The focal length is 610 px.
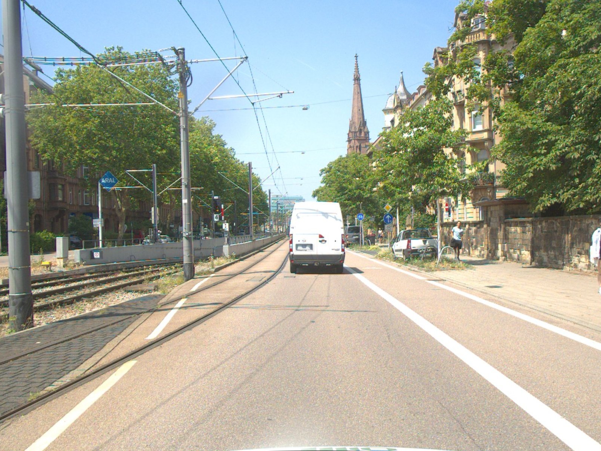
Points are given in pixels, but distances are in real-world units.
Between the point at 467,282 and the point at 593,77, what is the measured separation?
7.03m

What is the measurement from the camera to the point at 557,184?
64.9 ft

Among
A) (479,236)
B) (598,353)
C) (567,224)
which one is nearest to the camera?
(598,353)

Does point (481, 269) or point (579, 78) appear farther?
point (481, 269)

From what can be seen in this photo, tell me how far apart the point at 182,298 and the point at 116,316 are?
324 centimetres

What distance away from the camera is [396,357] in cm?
731

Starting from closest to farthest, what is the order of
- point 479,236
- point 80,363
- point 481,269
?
point 80,363 → point 481,269 → point 479,236

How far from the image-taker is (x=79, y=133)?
61.4 m

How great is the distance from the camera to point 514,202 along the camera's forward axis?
84.7 feet

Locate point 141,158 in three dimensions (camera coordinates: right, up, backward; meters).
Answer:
(-16.13, 6.52, -61.87)

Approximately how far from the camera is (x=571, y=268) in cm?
1984

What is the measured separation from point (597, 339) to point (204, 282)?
12855mm

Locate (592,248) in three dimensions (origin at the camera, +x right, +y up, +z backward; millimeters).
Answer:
(6622, -509, -13611)

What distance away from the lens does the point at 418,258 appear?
27.5 m

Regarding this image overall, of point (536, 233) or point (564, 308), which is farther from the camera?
point (536, 233)

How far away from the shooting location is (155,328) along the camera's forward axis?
973 centimetres

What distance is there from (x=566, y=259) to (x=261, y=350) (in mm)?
15364

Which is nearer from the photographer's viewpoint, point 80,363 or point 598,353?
point 80,363

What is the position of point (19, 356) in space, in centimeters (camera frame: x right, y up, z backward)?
(-355, -157, -778)

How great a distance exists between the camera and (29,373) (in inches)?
260

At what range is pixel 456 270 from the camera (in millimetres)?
22355

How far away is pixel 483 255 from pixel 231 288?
16.8 metres

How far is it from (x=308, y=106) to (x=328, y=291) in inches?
1154
